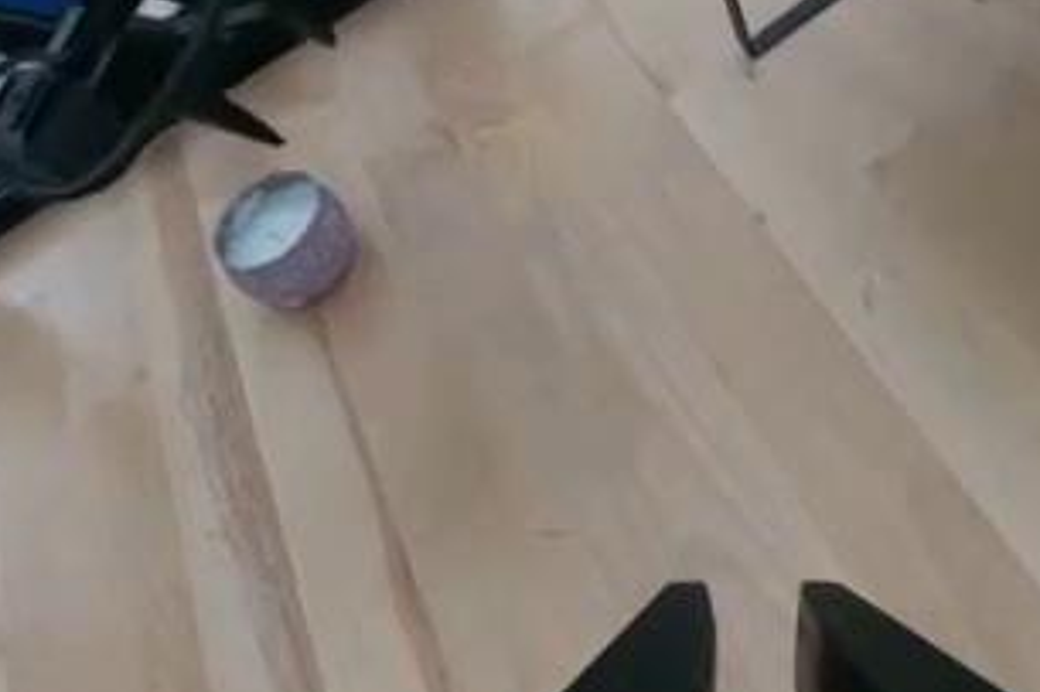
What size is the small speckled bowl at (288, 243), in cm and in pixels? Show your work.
Real span: about 5.9 cm
Edge pixels: (240, 288), (332, 196)
Span in pixels = sqrt((332 - 240)^2 + (288 - 196)^2) = 130 px
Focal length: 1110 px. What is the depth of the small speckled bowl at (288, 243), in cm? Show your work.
Distance = focal length * real span / span in pixels = 1110 * 5.9 / 130 = 50.4 cm
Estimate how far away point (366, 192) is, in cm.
54.8
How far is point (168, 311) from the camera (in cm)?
55.7
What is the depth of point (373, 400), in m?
0.476
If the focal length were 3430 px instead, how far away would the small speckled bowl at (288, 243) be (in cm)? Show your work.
Distance = focal length * real span / span in pixels = 3430 * 5.9 / 130 = 155.7 cm
